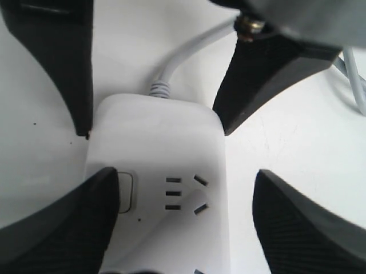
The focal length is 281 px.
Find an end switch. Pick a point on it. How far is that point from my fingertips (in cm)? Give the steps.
Where the fingertips would meet: pixel (186, 203), depth ≈ 12.0 cm
End switch: pixel (127, 191), depth ≈ 13.0 cm
Ahead = object depth − fingertip depth = 13.0 − 12.0 = 1.0 cm
Right of the fingertips ≈ -2.7 cm
Down from the fingertips ≈ -0.3 cm
Total distance = √(ahead² + right² + down²) = √(1.0² + (-2.7)² + (-0.3)²) = 2.9 cm
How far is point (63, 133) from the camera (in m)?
0.16
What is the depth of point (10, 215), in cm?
13.9
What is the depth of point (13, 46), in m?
0.16
